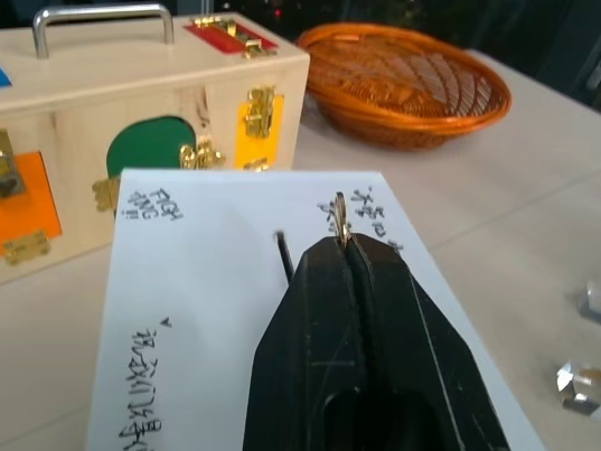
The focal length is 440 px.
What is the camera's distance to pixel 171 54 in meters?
0.332

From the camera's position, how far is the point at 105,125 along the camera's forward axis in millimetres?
291

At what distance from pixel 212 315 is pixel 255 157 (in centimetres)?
29.2

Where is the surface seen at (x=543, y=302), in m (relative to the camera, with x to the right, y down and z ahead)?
(0.203, 0.065, 0.367)

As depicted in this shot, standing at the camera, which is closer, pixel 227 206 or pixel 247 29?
pixel 227 206

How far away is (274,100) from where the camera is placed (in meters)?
0.383

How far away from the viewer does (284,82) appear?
1.241 feet

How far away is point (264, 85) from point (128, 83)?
0.116 meters

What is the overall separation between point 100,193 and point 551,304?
0.368m

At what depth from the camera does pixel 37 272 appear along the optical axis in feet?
1.052

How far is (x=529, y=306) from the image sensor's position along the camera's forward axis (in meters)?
0.363

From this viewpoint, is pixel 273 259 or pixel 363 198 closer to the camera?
pixel 273 259

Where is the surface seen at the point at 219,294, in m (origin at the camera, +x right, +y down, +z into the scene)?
(-0.026, 0.022, 0.143)

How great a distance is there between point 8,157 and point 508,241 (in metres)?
0.412

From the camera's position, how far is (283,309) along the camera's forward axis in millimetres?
73

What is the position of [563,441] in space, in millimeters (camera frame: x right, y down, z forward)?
(167, 138, 277)

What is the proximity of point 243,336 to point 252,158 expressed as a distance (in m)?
0.295

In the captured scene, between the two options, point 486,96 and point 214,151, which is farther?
point 486,96

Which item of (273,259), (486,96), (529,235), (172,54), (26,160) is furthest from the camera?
(486,96)

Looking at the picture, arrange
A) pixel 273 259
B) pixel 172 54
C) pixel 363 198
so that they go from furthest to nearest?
pixel 172 54, pixel 363 198, pixel 273 259

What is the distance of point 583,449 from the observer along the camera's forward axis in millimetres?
275

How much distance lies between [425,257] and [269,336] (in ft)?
0.395

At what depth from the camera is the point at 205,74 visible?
12.66 inches
